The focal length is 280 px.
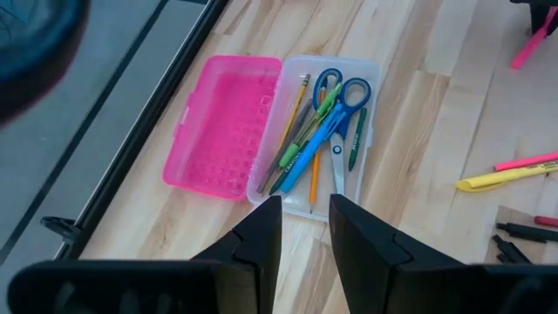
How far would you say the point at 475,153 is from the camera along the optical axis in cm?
32.6

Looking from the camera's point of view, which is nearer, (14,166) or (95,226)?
(95,226)

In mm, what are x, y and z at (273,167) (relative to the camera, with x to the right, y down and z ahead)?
(-10, 11, 368)

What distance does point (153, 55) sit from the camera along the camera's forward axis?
1.795 meters

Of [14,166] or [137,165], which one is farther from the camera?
[14,166]

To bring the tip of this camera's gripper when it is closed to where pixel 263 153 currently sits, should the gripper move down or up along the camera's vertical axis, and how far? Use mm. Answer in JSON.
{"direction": "up", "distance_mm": 26}

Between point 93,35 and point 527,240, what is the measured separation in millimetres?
2577

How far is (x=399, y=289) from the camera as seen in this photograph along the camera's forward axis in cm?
5.6

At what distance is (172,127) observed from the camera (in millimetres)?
461

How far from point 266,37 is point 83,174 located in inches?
63.47

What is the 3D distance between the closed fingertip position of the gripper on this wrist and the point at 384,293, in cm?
5.0

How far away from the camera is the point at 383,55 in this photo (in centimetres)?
40.2

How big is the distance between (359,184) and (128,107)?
68.66 inches

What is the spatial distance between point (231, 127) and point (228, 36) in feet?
0.611

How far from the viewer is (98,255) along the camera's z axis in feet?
1.363

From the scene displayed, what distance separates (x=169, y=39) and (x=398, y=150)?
184.9 centimetres

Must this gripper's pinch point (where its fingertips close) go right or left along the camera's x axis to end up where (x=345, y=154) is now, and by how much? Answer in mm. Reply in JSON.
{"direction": "right", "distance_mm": 73}

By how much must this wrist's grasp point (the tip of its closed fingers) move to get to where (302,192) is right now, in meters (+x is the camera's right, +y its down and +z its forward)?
(0.017, 0.023, 0.252)

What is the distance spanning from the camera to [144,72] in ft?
5.787

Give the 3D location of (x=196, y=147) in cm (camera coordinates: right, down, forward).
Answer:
(-12.7, -1.8, 42.7)

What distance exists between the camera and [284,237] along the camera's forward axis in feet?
1.158

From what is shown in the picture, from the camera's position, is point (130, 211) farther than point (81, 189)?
No

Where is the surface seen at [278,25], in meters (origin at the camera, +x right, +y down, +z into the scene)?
(-0.004, -0.225, 0.474)

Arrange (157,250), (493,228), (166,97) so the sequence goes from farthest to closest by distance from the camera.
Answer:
(166,97) → (157,250) → (493,228)

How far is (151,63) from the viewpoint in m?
1.775

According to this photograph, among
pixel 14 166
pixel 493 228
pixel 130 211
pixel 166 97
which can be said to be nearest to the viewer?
pixel 493 228

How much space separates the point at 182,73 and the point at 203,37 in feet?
0.257
